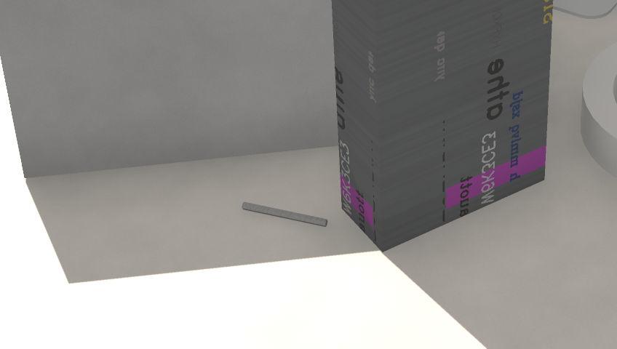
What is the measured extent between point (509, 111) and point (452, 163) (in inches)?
1.41

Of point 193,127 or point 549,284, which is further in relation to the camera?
point 193,127

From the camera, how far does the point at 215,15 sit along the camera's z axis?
856mm

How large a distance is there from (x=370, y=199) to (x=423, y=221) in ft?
0.100

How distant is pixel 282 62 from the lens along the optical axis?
0.878 metres

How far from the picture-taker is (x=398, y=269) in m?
0.850

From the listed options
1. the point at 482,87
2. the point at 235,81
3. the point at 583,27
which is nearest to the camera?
the point at 482,87

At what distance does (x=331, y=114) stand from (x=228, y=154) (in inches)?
2.19

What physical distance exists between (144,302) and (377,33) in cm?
17.1

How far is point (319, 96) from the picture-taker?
2.933 ft

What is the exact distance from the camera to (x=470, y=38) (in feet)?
2.646

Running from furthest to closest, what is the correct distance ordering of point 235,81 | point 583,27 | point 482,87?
point 583,27 > point 235,81 > point 482,87

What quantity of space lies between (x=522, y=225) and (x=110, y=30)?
0.214 m

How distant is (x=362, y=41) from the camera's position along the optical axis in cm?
78.9

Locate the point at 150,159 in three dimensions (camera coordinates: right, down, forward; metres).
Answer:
(-0.078, -0.007, 0.909)

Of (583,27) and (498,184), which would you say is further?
(583,27)

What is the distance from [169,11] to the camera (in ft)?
2.796

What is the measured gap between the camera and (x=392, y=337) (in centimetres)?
81.7

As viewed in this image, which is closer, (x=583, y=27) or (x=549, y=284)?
(x=549, y=284)

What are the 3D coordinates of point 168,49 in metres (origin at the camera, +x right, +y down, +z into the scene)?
(-0.066, -0.059, 0.866)

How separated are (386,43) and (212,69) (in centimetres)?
12.4

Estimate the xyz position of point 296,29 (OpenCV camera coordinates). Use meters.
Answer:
(-0.006, -0.068, 0.866)

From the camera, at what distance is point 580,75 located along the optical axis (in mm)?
952
